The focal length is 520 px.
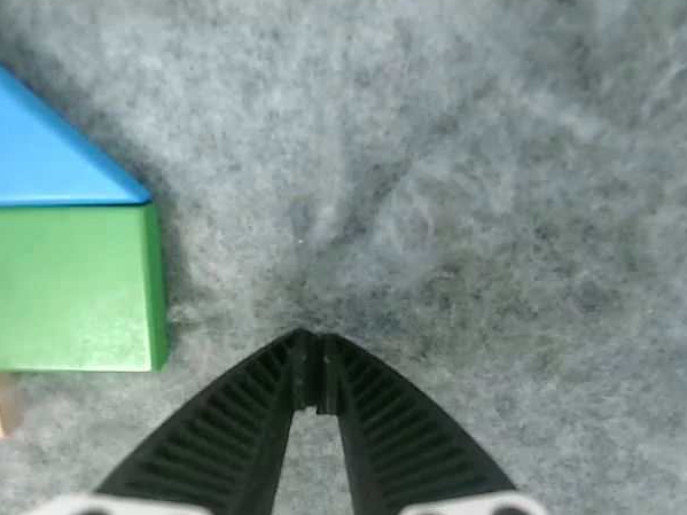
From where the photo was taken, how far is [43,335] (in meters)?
0.11

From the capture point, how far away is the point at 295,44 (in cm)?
10.2

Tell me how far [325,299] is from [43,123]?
2.54 inches

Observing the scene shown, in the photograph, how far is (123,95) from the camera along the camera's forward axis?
0.11m

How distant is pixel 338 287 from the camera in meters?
0.11

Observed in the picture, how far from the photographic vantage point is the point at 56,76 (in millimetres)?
105

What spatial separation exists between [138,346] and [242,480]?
4.1cm

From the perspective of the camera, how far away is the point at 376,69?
0.10 metres

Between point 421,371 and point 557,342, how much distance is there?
0.03 meters

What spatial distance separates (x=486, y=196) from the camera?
0.11 metres

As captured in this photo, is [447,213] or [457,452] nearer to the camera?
[457,452]

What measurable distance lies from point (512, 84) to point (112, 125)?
8.1 cm

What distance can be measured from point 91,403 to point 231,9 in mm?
94

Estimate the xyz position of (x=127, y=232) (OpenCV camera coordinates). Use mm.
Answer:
(-42, -5, 103)

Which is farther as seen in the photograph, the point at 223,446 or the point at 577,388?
the point at 577,388

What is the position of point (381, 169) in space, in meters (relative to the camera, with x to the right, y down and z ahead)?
(0.008, -0.018, 0.107)

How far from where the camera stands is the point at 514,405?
122 millimetres

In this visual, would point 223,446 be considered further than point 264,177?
No

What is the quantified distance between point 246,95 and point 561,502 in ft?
0.40

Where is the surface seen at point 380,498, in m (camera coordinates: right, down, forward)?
(0.006, 0.037, 0.080)

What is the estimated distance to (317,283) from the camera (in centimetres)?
11.5
